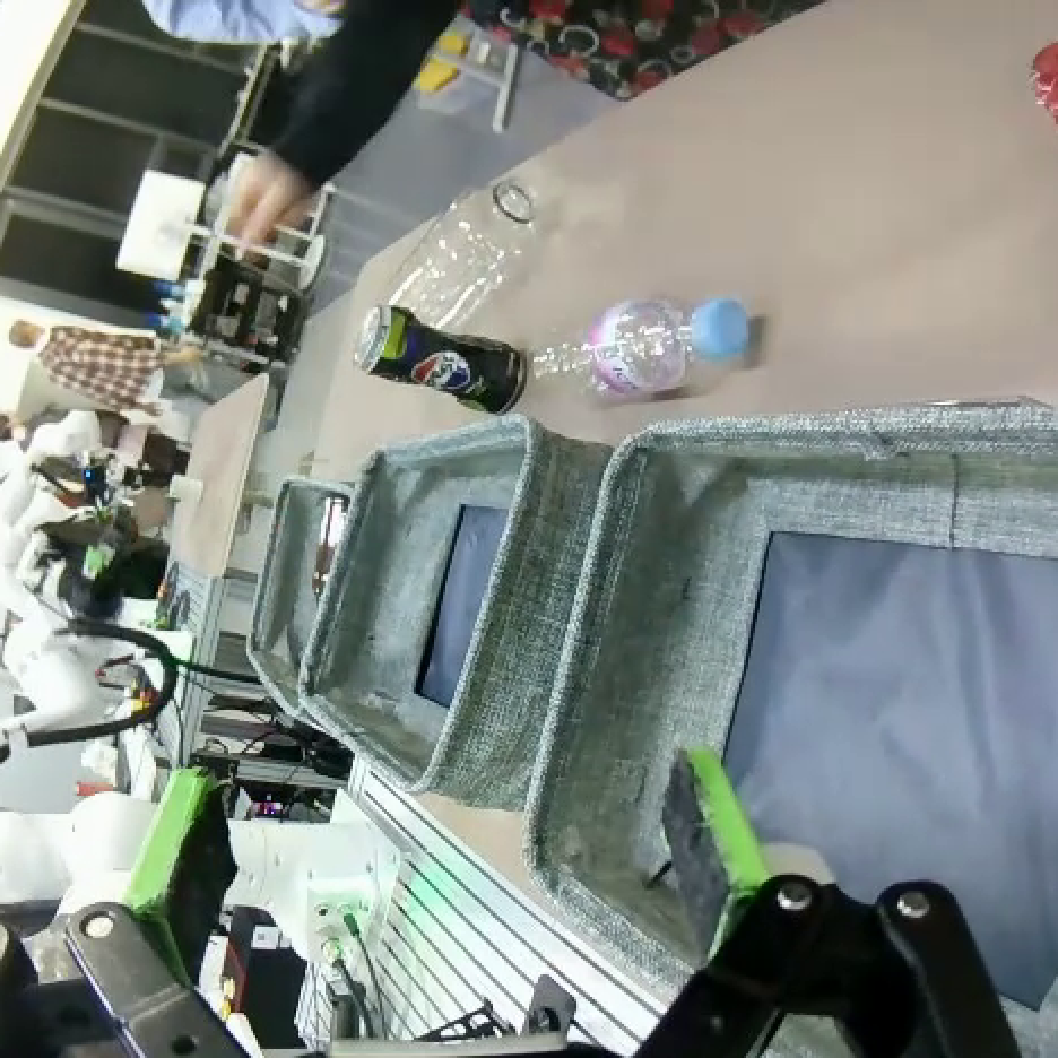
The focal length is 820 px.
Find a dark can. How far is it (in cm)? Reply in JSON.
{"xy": [478, 371], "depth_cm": 64.0}
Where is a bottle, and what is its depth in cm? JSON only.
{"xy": [638, 351], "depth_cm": 44.0}
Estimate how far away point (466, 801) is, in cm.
43.2
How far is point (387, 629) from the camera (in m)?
0.696
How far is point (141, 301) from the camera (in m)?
5.532
